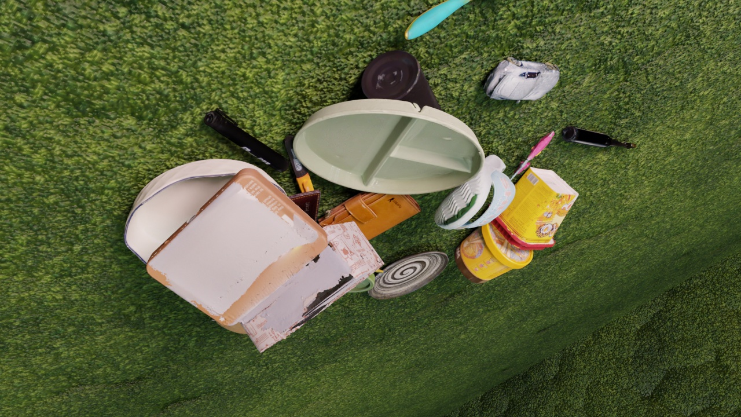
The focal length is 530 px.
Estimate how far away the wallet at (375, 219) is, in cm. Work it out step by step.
Edges: (318, 221), (420, 209)
Physical size across the line of sight: about 15.5 cm
Apparent size = sqrt((420 - 318)^2 + (221 - 209)^2) = 103 px
Depth = focal length * physical size / apparent size = 530 * 15.5 / 103 = 79.8 cm
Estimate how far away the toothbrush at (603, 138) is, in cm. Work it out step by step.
Edges: (561, 132), (636, 145)
Physical size across the line of sight: about 13.3 cm
Apparent size = sqrt((636 - 561)^2 + (145 - 132)^2) = 76 px
Depth = focal length * physical size / apparent size = 530 * 13.3 / 76 = 92.8 cm
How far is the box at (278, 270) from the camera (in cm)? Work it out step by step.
Edges: (147, 271), (381, 260)
Physical size across the line of sight: about 29.0 cm
Apparent size = sqrt((381 - 147)^2 + (271 - 260)^2) = 234 px
Depth = focal length * physical size / apparent size = 530 * 29.0 / 234 = 65.7 cm
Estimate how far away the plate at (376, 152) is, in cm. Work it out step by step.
Edges: (293, 146), (481, 146)
Physical size across the line of sight: about 22.8 cm
Apparent size = 481 - 293 = 188 px
Depth = focal length * physical size / apparent size = 530 * 22.8 / 188 = 64.3 cm
